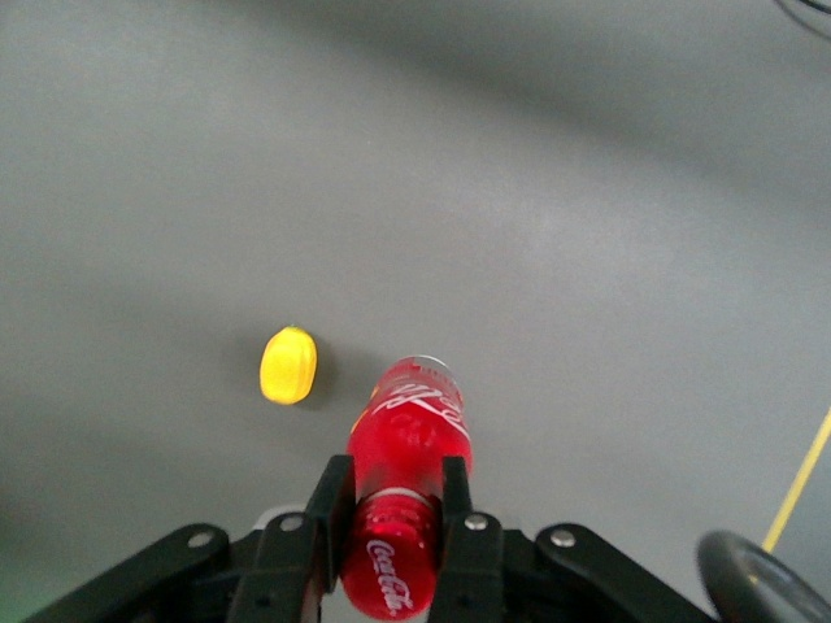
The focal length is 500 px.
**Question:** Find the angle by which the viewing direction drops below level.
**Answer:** 82 degrees

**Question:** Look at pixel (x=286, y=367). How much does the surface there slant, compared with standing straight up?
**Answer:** 81 degrees

